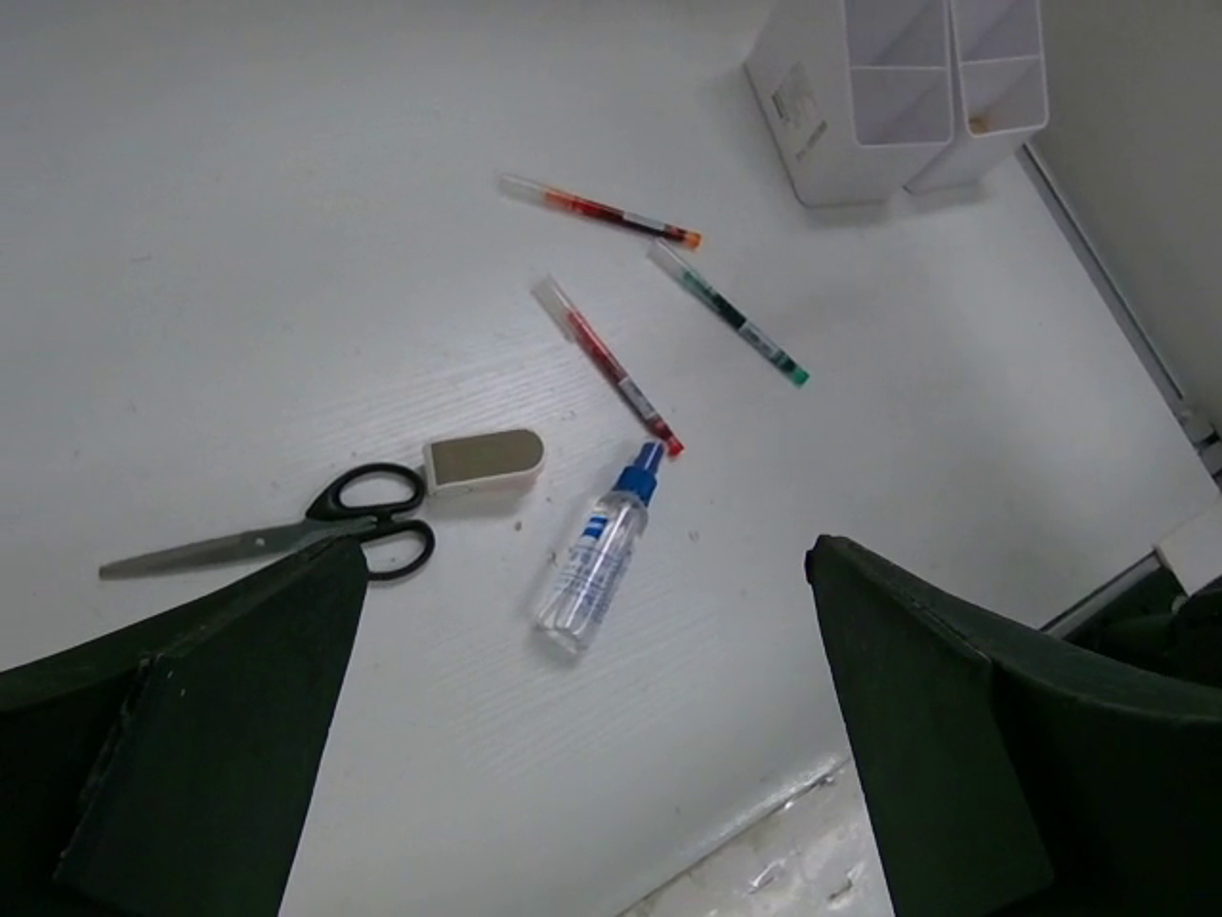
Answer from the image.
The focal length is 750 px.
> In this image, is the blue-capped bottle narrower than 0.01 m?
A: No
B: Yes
A
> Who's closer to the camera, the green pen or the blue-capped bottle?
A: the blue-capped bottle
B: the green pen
A
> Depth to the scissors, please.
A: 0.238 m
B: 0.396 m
B
